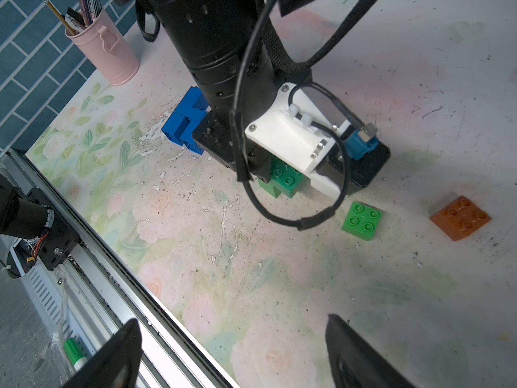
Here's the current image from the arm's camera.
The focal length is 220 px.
**Horizontal direction for moving the square green brick at 363,217 to the orange brick at 460,219? (left/right)**
right

**Would a 2.5 inches advance of the gripper leave its fingertips short of the spot where they're even with the orange brick at 460,219? (yes/no)**
Yes.

